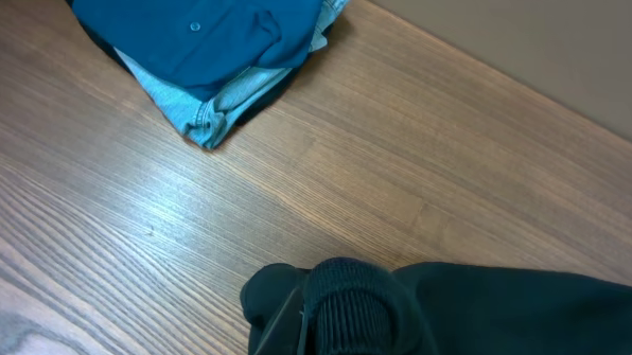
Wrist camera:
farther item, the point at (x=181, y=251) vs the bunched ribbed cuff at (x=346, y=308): The point at (x=181, y=251).
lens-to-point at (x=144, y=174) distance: 40 cm.
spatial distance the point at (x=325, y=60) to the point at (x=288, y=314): 48 cm.
